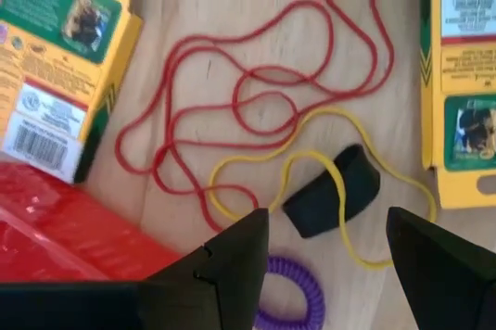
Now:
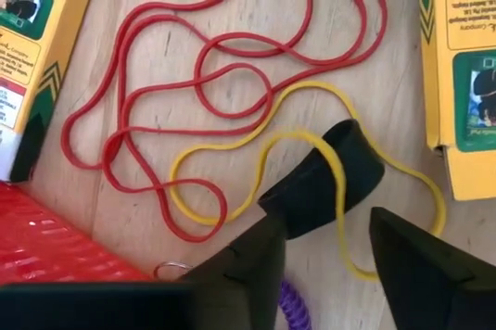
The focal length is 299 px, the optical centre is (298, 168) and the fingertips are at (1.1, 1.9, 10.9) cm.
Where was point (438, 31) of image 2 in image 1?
[434, 78]
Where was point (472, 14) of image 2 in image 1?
[460, 66]
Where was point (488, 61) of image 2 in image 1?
[470, 103]
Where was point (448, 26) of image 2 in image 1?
[442, 75]
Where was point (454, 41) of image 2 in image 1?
[446, 86]
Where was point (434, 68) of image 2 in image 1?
[430, 106]
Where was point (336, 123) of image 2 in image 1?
[346, 147]
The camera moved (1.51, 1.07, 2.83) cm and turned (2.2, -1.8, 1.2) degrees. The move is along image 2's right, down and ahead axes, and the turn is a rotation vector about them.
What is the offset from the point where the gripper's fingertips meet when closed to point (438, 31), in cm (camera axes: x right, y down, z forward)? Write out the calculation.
Match in image 1: (434, 78)
Lens distortion: small
With the camera's turn undone = (434, 78) rotated by (-2.2, 1.8, -1.2) degrees = (442, 86)
Shift in y = 86 − 31 = 55 px
Pixels from centre = 86 − 168 = -82 px
Depth = (focal length × move down − pixels from centre × move ahead) ÷ shift = (299 × 1.07 − (-82) × 2.83) ÷ 55 = (319.93 − (-232.06)) ÷ 55 = 551.99 ÷ 55 = 10.0 cm
Right of the camera = (x − centre x) × depth ÷ focal length = (438 − 298) × 10.0 ÷ 299 = 4.7 cm
Down from the camera = (y − centre y) × depth ÷ focal length = (31 − 168) × 10.0 ÷ 299 = -4.6 cm
From the fingertips = (right, down, depth) − fingertips = (4.7, -4.6, 10.0) − (1.1, 1.9, 10.9) = (3.6, -6.5, -0.9) cm
If I closed now, would that point be between the fingertips? no
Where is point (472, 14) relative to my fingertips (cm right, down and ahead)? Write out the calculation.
Match in image 1: (460, 66)
Lens distortion: small
With the camera's turn undone = (460, 66) rotated by (-2.2, 1.8, -1.2) degrees = (468, 74)
Shift in y = 74 − 14 = 60 px
Pixels from centre = 74 − 168 = -94 px
Depth = (focal length × move down − pixels from centre × move ahead) ÷ shift = (299 × 1.07 − (-94) × 2.83) ÷ 60 = (319.93 − (-266.02)) ÷ 60 = 585.95 ÷ 60 = 9.8 cm
Right of the camera = (x − centre x) × depth ÷ focal length = (472 − 298) × 9.8 ÷ 299 = 5.7 cm
Down from the camera = (y − centre y) × depth ÷ focal length = (14 − 168) × 9.8 ÷ 299 = -5.0 cm
From the fingertips = (right, down, depth) − fingertips = (5.7, -5.0, 9.8) − (1.1, 1.9, 10.9) = (4.6, -6.9, -1.1) cm
If I closed now, would that point be between the fingertips? no
